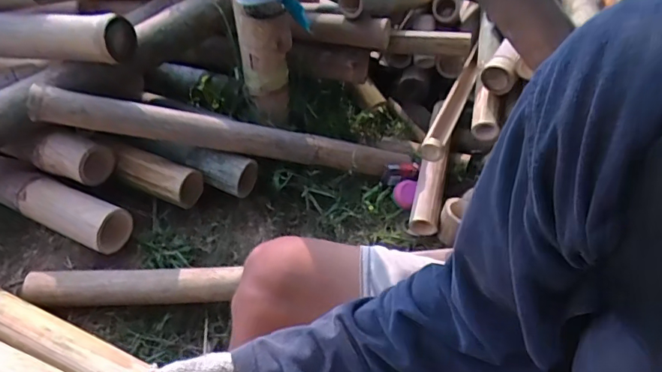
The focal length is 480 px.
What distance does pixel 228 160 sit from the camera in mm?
968

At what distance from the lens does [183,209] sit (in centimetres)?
97.0

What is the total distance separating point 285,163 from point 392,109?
419 mm

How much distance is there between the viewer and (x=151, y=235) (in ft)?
3.078

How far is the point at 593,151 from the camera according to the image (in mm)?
201

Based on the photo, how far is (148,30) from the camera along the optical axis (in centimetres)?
99.3

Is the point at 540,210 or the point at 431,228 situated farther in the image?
the point at 431,228

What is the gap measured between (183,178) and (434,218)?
0.503 meters

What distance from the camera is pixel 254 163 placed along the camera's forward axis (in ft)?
3.241

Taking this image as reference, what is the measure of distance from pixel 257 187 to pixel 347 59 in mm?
373

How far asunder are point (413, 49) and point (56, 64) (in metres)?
0.760

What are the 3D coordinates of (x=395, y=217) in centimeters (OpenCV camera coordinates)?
(14.1, 6.9, 103.8)

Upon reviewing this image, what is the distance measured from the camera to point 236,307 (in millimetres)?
610

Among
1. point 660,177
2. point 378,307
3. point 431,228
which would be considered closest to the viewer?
point 660,177

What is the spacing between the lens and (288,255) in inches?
23.24

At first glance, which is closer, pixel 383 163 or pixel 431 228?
pixel 431 228

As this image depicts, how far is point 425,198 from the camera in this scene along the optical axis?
97.2 centimetres

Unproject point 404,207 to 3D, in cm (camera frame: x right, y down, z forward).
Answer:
(16.2, 4.7, 106.0)

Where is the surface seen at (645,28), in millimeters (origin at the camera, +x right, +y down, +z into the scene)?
(124, -63, 190)

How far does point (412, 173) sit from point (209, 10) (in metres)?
0.564

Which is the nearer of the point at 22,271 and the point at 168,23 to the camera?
the point at 22,271

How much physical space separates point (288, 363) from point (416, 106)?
37.34 inches

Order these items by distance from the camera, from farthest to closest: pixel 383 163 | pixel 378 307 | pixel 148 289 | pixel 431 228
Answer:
pixel 383 163 > pixel 431 228 > pixel 148 289 > pixel 378 307
